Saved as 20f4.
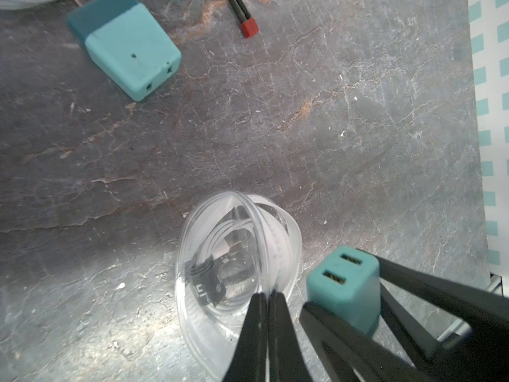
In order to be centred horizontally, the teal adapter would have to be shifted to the left.
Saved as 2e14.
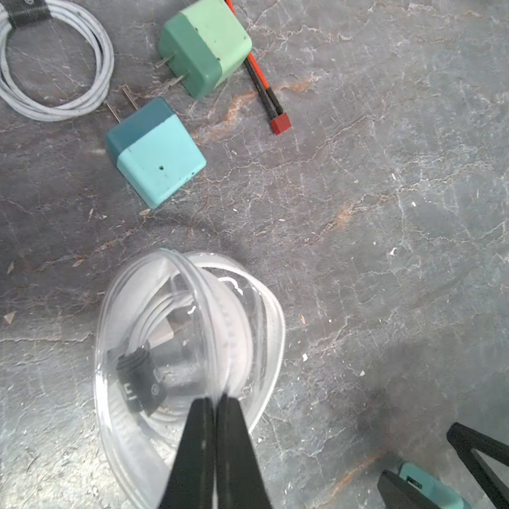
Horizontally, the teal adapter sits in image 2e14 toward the left.
